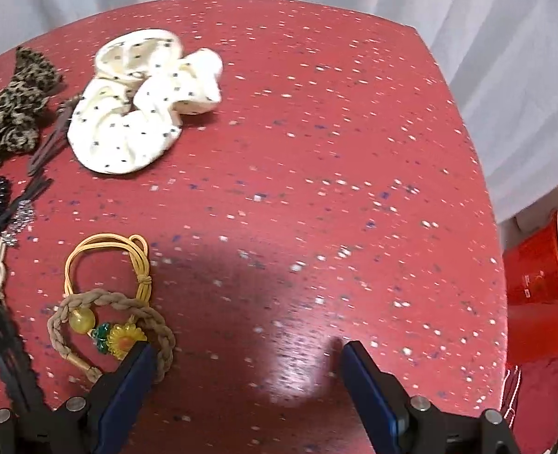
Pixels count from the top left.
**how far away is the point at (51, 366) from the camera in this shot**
approximately 0.098m

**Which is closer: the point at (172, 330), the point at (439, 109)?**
the point at (172, 330)

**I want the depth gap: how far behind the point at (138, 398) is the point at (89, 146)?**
approximately 0.053m

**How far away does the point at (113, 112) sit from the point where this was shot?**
approximately 0.136m

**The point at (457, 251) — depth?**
approximately 0.152m

